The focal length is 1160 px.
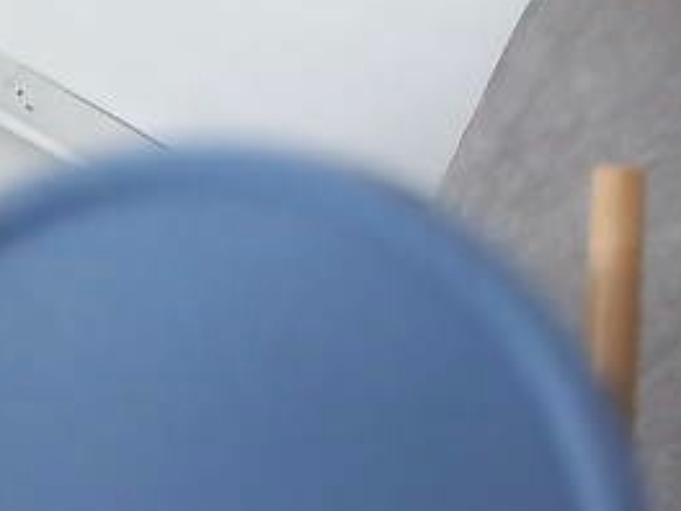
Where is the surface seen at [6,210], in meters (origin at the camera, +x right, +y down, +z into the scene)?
(-0.022, -0.003, 0.078)

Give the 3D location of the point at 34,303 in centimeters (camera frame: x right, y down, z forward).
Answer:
(-2.0, 0.3, 7.7)

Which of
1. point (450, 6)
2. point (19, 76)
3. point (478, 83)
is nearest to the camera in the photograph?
point (450, 6)

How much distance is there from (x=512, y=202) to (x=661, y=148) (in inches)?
6.88

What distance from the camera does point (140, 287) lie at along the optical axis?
0.255ft

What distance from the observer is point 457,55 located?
3.225 feet

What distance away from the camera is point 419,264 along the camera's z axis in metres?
0.08

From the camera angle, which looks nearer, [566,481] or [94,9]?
[566,481]

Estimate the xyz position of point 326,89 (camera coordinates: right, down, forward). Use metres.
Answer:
(-0.013, -0.152, 1.055)

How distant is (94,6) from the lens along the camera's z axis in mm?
1018

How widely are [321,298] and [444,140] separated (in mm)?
1018

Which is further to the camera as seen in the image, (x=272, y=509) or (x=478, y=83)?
(x=478, y=83)

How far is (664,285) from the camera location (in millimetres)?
554

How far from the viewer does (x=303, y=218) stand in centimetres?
7.8

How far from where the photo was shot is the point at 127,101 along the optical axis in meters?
1.13

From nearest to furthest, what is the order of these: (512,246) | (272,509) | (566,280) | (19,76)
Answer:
1. (272,509)
2. (566,280)
3. (512,246)
4. (19,76)

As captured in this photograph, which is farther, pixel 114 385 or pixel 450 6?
pixel 450 6

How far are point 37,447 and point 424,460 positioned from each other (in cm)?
2.4

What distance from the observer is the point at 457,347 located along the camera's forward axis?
7.6 cm

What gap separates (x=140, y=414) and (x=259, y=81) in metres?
1.00

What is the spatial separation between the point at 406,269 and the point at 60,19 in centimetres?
102.6

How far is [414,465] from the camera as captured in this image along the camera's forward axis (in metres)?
0.07
